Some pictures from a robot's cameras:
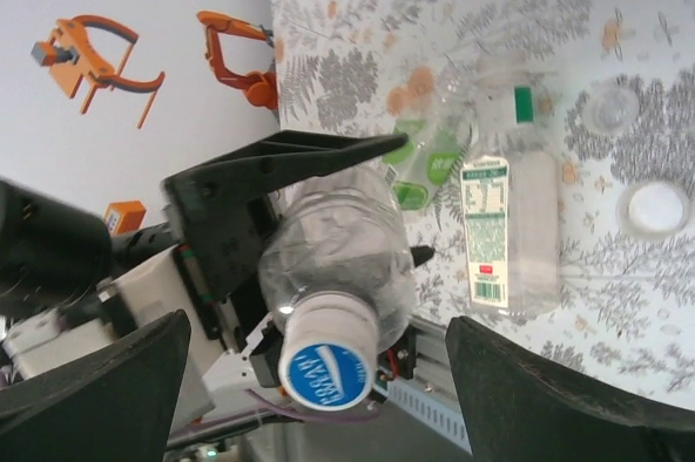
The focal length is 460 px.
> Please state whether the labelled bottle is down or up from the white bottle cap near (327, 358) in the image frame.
up
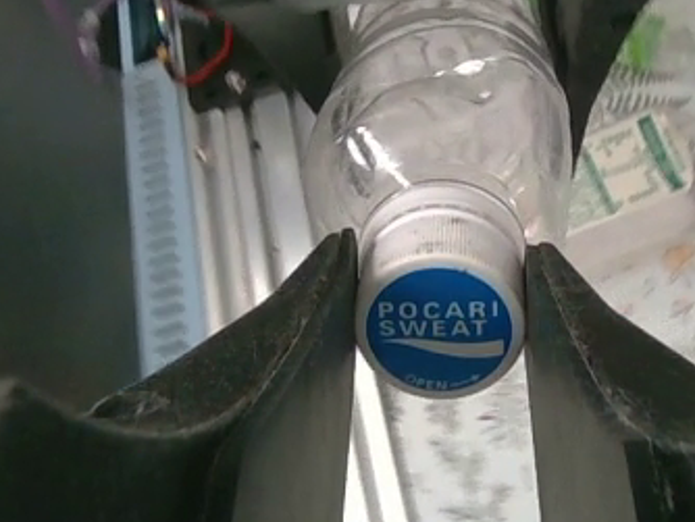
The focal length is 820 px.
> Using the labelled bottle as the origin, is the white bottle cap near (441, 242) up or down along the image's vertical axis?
down
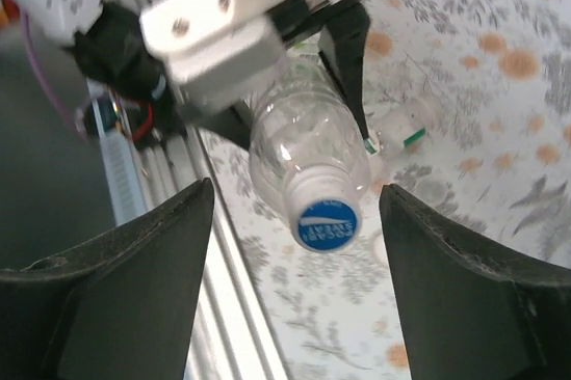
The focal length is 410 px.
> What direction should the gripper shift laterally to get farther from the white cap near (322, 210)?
left
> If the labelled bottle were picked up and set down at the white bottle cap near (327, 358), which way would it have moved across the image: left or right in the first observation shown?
left
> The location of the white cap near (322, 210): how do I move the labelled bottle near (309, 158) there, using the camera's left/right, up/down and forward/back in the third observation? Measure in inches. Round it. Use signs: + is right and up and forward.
(0, -1, -1)
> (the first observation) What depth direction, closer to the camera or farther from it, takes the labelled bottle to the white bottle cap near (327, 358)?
closer
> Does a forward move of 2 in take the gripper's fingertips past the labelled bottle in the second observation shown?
yes
